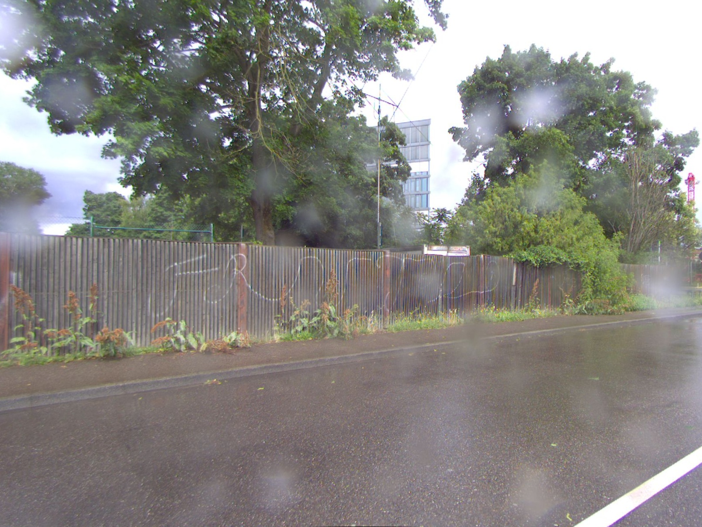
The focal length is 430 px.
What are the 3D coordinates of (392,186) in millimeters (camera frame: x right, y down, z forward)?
(2981, -5303, 30916)

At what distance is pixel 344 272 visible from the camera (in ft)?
35.9

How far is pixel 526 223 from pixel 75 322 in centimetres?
1709

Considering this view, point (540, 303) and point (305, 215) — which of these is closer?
point (540, 303)

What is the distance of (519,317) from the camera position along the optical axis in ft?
44.7

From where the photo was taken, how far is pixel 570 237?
1924cm

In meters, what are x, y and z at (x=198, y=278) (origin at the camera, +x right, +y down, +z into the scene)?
(-3.12, 0.30, 8.99)

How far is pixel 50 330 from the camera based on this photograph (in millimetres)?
7514

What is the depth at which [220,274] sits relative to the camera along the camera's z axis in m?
9.22

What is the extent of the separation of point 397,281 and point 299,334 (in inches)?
133

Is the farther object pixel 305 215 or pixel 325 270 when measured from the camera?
pixel 305 215

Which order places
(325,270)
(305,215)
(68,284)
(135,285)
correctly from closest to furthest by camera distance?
(68,284)
(135,285)
(325,270)
(305,215)

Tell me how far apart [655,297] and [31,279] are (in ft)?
79.2

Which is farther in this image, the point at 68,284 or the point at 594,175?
the point at 594,175

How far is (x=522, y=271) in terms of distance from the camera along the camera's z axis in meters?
15.2

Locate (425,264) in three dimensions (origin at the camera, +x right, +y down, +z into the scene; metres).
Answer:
(2.14, 0.03, 12.32)

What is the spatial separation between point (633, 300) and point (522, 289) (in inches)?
281

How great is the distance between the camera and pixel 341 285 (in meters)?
10.8

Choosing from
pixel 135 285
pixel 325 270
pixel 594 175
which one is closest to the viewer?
pixel 135 285

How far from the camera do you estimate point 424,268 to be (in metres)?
12.4

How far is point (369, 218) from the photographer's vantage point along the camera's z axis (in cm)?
3791

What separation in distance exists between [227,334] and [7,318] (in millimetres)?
3546

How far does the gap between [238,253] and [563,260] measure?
1294 centimetres
